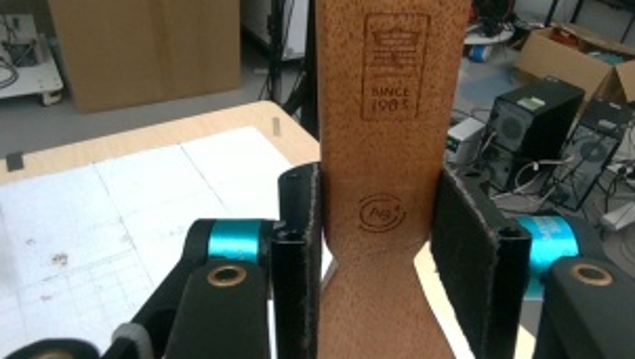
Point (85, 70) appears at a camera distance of 1.88 m.
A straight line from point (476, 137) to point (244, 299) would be 1.81 m long.
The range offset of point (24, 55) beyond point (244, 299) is 1.99 m.
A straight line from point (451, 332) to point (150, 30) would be 1.83 m long.
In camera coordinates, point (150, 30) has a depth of 1.91 m.
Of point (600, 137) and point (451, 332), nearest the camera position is point (451, 332).
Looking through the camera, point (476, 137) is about 1.75 m away.
